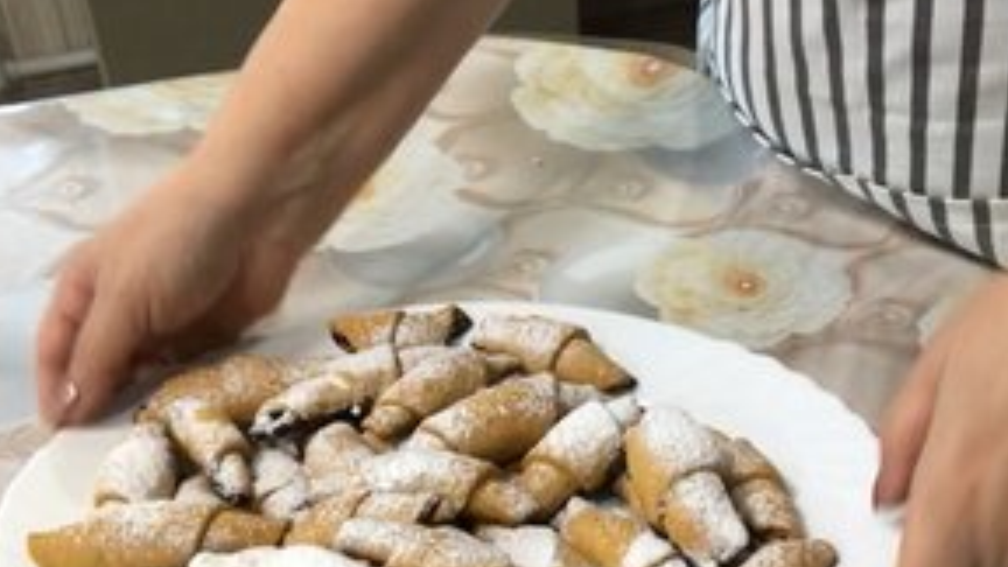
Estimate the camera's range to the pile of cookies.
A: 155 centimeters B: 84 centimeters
B
